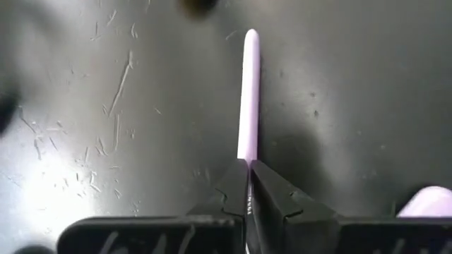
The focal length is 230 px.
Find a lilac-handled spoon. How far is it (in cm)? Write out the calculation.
Position in the image: (248, 95)
Edges: (240, 95), (259, 96)
Apparent size = √((259 - 240)² + (96 - 95)²) = 19 px
Real size ≈ 1.0 cm
Depth = focal length · real size / apparent size = 230 · 1.0 / 19 = 12.1 cm
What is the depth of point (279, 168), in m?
0.123
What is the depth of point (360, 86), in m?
0.116
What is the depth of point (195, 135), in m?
0.136
